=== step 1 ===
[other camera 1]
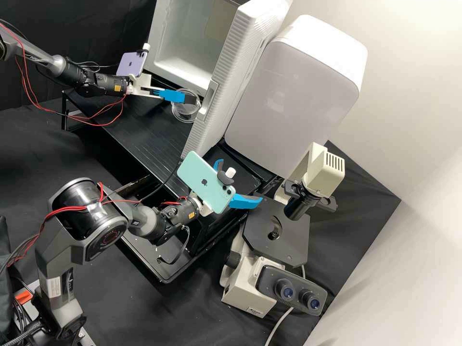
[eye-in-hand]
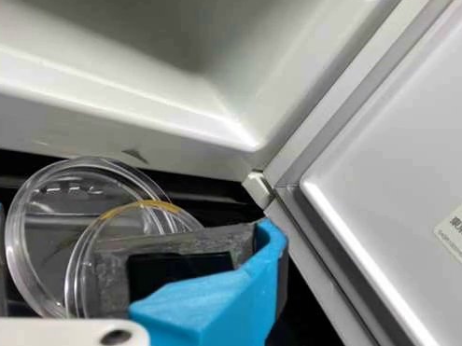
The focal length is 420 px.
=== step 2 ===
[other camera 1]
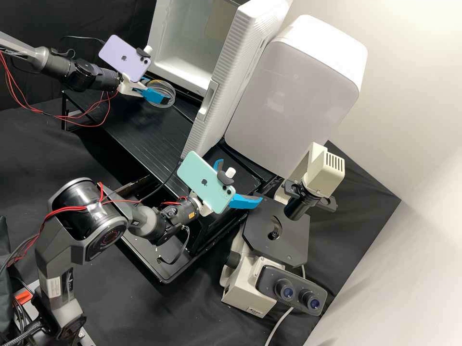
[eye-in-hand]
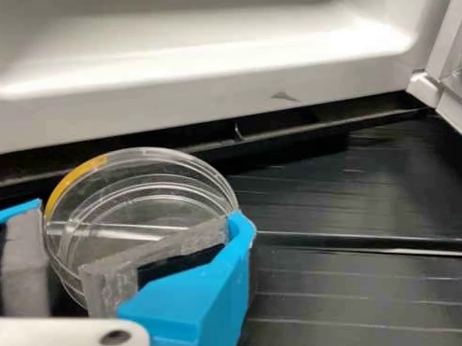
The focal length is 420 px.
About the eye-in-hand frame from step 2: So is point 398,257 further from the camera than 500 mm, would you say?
no
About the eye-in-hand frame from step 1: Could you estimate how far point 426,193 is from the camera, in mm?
234 mm
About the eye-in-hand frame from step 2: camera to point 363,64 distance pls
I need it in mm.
295 mm
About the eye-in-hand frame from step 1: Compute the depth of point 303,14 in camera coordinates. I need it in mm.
306 mm
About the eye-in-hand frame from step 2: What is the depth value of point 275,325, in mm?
205 mm
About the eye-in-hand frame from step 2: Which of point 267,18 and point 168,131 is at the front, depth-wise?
point 168,131
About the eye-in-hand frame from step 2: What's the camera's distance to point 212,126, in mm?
295 mm
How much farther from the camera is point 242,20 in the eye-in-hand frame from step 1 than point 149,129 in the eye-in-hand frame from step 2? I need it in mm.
79 mm
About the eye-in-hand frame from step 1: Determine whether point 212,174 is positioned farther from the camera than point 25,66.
yes
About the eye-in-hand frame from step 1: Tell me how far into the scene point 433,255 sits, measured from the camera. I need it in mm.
224 mm
